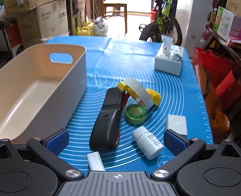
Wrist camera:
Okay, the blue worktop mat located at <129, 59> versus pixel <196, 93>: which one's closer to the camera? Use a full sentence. Out of the blue worktop mat located at <129, 59> and pixel <196, 93>, closest to the camera is pixel <196, 93>.
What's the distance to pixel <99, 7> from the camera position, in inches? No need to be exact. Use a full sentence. Seen from the camera, pixel <99, 7> lies at a depth of 72in.
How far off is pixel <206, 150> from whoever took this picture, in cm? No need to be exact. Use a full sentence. The range from the camera to pixel <206, 150> is 8cm.
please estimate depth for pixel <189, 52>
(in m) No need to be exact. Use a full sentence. Pixel <189, 52> sits 1.44m from the camera.
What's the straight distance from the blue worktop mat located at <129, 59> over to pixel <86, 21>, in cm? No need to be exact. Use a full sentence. The Euclidean distance from the blue worktop mat located at <129, 59> to pixel <86, 21> measures 151cm.
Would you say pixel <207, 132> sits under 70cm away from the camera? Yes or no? Yes.
